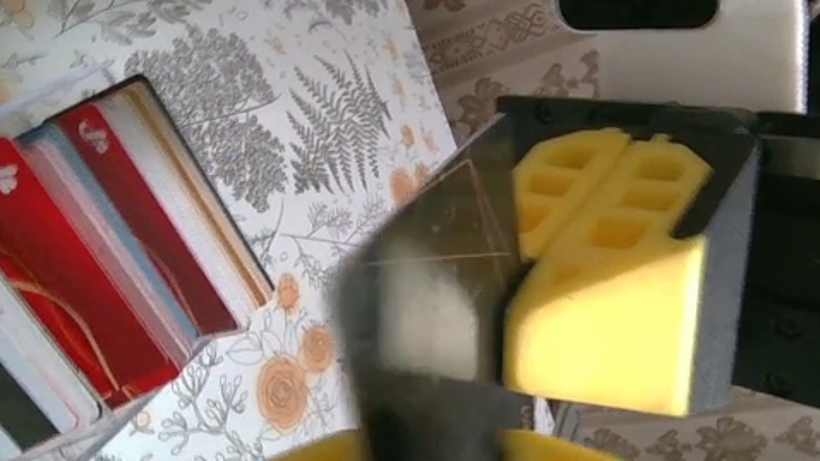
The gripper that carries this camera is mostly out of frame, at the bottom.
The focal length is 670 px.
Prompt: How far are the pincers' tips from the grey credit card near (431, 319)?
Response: 21 mm.

